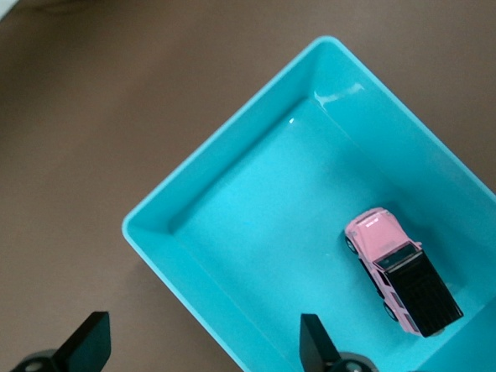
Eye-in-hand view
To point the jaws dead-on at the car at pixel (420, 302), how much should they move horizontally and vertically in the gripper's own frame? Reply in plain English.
The alignment correction needed for the car at pixel (420, 302) in the gripper's frame is 18.8 centimeters right and 4.7 centimeters down.
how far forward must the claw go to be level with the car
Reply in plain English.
Counting only the direction the gripper points, the car is ahead of the jaw tips by 12.7 centimeters.
